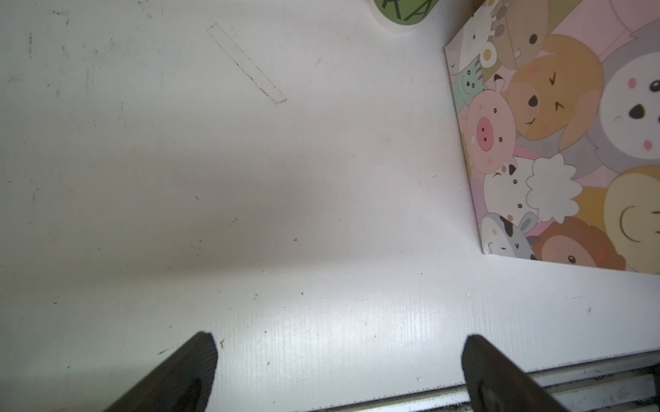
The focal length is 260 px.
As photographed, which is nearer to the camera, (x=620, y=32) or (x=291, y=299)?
(x=620, y=32)

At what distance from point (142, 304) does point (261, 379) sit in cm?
11.1

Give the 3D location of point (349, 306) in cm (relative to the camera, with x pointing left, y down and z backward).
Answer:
(-1.9, 8.5, -23.1)

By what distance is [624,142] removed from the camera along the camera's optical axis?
13.8 centimetres

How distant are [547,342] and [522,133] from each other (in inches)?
8.32

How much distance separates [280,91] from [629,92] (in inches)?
9.53

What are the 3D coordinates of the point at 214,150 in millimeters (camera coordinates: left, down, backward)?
(100, -45, -227)

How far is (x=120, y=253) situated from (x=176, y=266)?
43 millimetres

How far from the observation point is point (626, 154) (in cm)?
13.8

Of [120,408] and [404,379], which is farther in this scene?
[404,379]

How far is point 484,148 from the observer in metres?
0.24

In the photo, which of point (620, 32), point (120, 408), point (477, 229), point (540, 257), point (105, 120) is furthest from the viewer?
point (477, 229)

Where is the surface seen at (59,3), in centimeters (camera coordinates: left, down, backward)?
(22.3, -15.7, -22.1)

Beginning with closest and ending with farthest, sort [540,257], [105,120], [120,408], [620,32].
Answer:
[120,408], [620,32], [540,257], [105,120]

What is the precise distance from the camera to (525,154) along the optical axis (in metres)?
0.20

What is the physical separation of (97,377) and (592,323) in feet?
1.54

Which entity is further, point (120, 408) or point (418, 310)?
point (418, 310)

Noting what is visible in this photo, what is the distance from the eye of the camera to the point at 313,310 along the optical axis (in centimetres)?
22.6

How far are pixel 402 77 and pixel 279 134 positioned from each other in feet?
0.46

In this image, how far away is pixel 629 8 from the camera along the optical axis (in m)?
0.13

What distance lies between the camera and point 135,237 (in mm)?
212

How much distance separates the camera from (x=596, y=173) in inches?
6.00

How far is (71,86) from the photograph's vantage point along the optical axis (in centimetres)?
21.6
